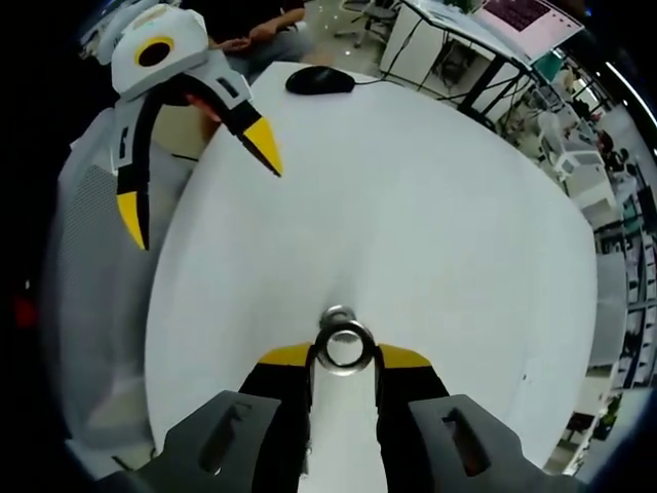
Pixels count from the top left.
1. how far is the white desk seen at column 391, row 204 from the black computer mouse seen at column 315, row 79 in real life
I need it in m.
0.226 metres
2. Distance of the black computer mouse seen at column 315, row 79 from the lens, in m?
0.254 metres
